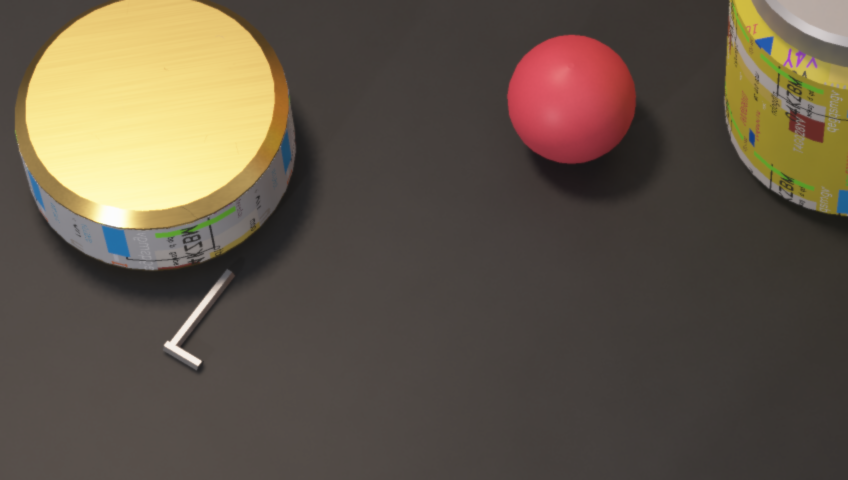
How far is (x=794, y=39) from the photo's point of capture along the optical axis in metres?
1.039

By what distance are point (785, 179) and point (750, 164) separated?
1.6cm

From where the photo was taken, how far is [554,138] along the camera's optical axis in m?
1.102

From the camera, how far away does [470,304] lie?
1106mm

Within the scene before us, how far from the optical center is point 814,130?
1068mm

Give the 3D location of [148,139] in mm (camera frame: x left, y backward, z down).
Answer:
(84, -1099, -31)

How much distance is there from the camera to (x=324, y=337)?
1103mm

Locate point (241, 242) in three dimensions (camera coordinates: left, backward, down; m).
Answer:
(0.057, -1.115, 0.001)

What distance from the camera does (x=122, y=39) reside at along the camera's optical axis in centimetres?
111.7

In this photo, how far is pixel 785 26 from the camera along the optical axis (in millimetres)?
1037

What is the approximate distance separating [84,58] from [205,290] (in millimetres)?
81

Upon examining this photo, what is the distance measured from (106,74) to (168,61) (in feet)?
0.064

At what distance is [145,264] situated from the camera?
1109mm

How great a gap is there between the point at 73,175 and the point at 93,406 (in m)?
0.071

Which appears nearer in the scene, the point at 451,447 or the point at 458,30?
the point at 451,447

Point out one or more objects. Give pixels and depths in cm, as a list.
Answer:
- can [156,132]: 110.0 cm
